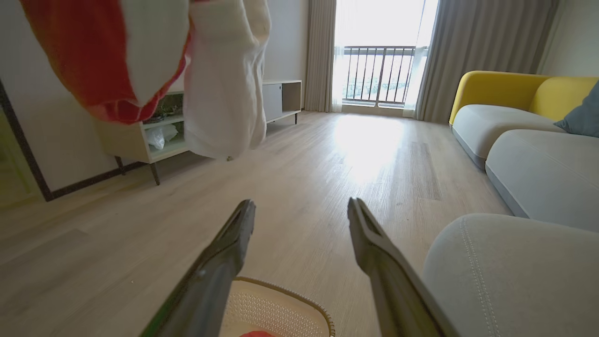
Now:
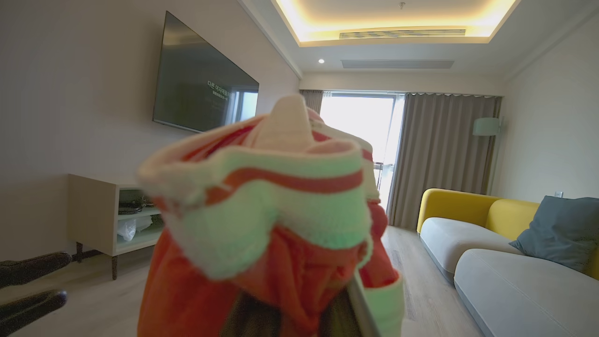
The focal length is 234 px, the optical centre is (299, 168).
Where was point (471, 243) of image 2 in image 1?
[511, 125]
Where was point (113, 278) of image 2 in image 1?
[157, 183]
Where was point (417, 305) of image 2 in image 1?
[443, 187]
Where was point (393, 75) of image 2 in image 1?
out of view
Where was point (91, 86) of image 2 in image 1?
out of view
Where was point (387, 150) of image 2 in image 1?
[421, 29]
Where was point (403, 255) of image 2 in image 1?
[431, 145]
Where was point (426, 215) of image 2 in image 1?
[461, 103]
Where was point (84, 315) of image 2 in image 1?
[140, 212]
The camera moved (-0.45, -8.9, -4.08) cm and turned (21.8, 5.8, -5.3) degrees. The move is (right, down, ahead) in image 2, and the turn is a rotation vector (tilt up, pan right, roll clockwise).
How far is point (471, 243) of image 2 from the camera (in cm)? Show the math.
Same point in image 1: (511, 125)
Lens distortion: too large to triangulate
Estimated depth ≈ 144.8 cm
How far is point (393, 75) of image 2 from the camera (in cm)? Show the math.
Same point in image 1: out of view, so can't triangulate
Estimated depth ≈ 329.3 cm
